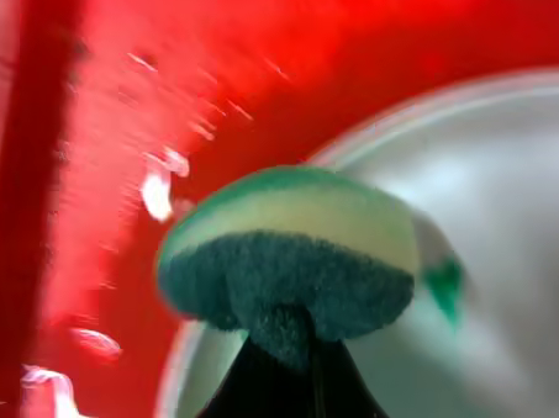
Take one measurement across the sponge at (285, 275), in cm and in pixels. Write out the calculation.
True size: about 4.0 cm
Opposite edges: (252, 339), (337, 175)
Apparent size = sqrt((337 - 252)^2 + (339 - 175)^2) = 185 px
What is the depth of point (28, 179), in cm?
10.9
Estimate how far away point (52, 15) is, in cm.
10.8
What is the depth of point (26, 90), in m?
0.109
